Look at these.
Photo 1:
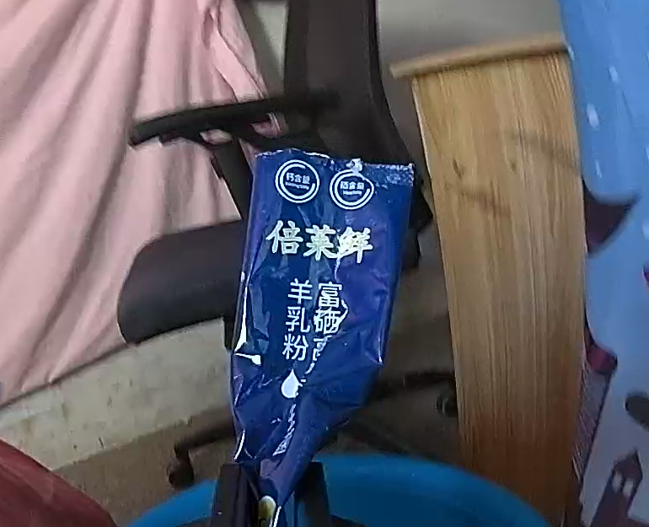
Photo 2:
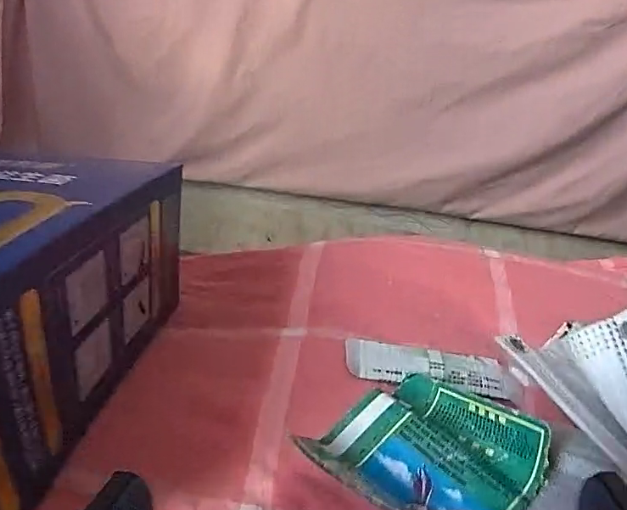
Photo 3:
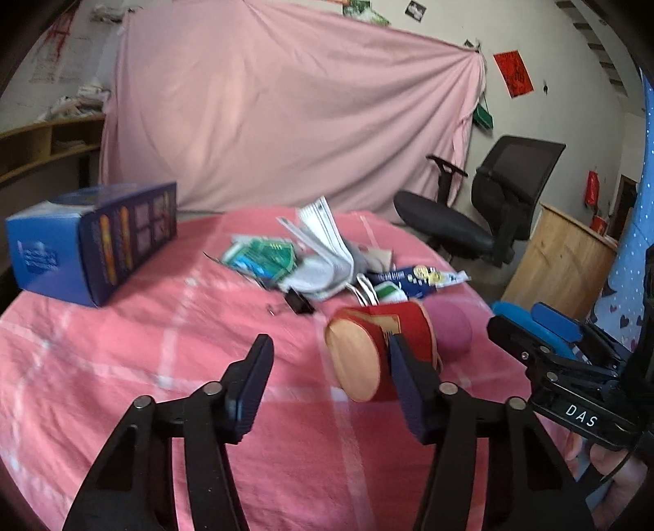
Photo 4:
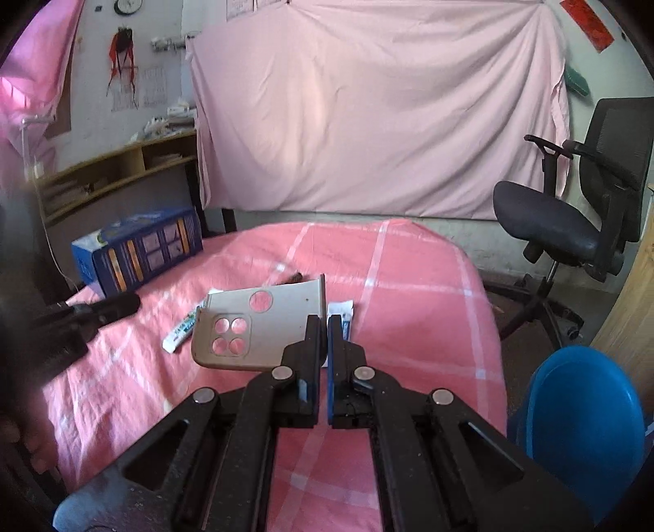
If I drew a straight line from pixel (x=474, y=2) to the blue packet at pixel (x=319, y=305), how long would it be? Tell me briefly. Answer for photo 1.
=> I get 177.0 centimeters.
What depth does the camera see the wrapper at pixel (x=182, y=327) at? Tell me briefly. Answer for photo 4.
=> Looks like 19.9 centimeters.
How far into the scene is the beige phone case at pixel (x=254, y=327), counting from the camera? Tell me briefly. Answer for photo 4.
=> Roughly 13.4 centimeters from the viewpoint.
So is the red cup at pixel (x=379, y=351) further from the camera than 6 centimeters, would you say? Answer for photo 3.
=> Yes.
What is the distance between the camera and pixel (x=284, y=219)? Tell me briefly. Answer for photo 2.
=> About 124.2 centimeters from the camera.
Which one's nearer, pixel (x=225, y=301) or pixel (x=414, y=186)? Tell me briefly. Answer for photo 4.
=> It looks like pixel (x=225, y=301) is nearer.
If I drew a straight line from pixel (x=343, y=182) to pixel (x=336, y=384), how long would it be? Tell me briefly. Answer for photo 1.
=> Approximately 5.0 centimeters.
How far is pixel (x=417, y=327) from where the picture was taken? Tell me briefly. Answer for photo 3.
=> Maybe 15.1 centimeters.
